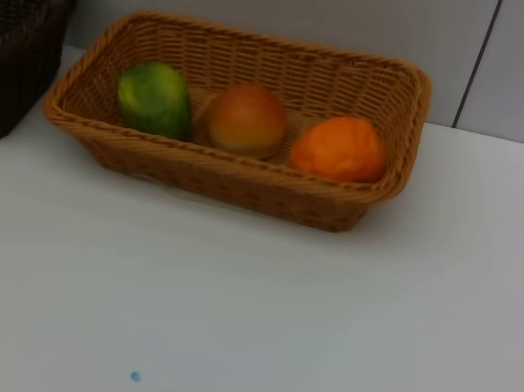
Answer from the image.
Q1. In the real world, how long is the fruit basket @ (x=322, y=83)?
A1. About 28.0 cm

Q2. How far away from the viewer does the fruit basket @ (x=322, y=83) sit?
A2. About 59.1 cm

